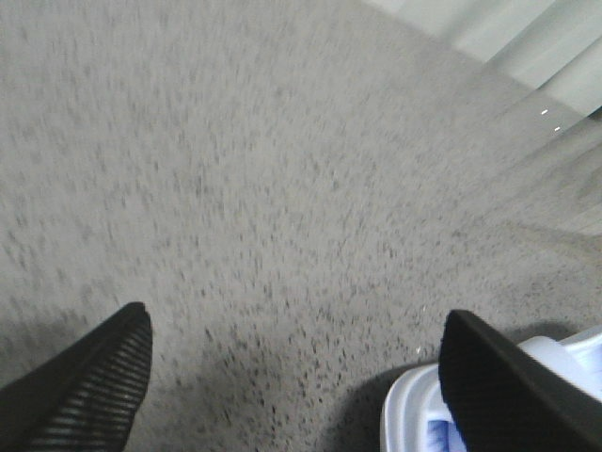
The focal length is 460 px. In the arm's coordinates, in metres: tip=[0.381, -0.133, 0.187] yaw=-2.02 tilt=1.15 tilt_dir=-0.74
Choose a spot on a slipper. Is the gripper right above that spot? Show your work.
Slipper: at (419, 423)
Where the gripper would land: (187, 410)
Offset right in the picture ≈ 0.081 m
Offset up in the picture ≈ 0.003 m
Picture right, in the arm's axes = (cos(yaw), sin(yaw)) = (cos(-2.02), sin(-2.02)) = (-0.434, -0.901)
Picture up, in the arm's axes = (-sin(yaw), cos(yaw)) = (0.901, -0.434)
Move = offset right × picture right + offset up × picture up = 0.081 × (-0.434, -0.901) + 0.003 × (0.901, -0.434) = (-0.032, -0.074) m
New position = tip + move = (0.381, -0.133) + (-0.032, -0.074) = (0.349, -0.207) m
Length of the move = √((-0.032)² + (-0.074)²) = 0.081 m
Lined up (within 0.02 m)? 0.081 ≥ 0.02, so no
